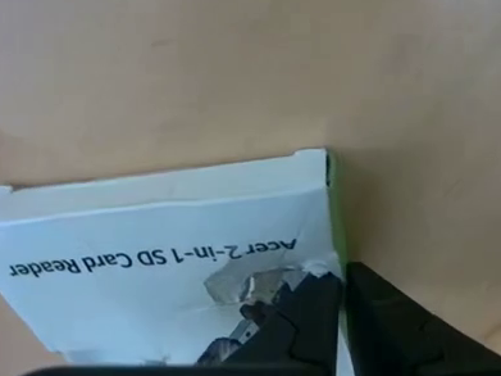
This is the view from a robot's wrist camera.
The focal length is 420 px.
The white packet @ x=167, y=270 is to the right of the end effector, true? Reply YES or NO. NO
